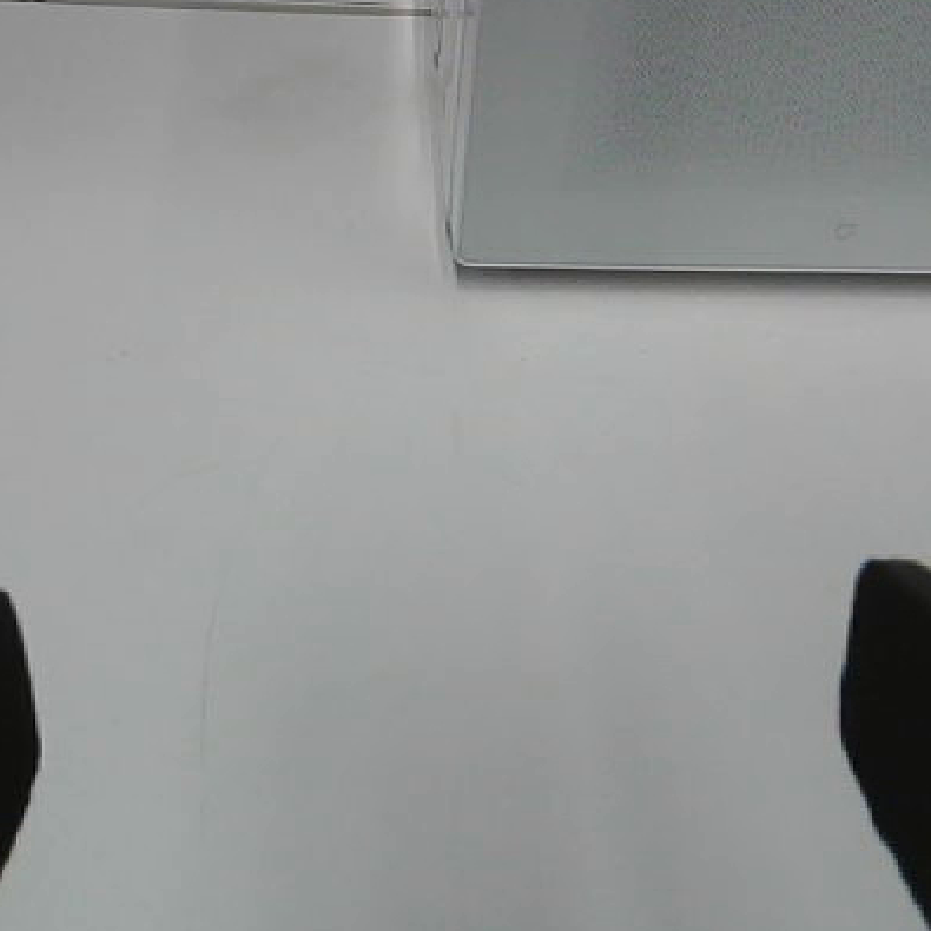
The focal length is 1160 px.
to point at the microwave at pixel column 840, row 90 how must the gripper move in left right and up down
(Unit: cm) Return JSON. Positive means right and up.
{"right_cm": 16.4, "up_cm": 3.1}
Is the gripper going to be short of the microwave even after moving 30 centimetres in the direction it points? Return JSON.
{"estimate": true}
